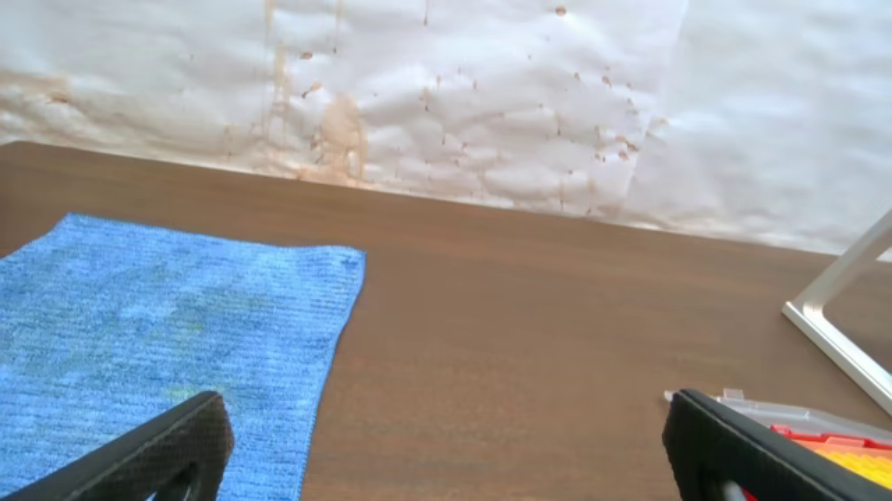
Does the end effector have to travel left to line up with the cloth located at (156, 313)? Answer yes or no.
yes
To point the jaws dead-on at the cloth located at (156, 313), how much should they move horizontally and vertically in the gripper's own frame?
9.2 in left, 5.0 in down
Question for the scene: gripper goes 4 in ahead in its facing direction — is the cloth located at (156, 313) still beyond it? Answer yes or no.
yes
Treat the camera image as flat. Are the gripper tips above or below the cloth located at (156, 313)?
below
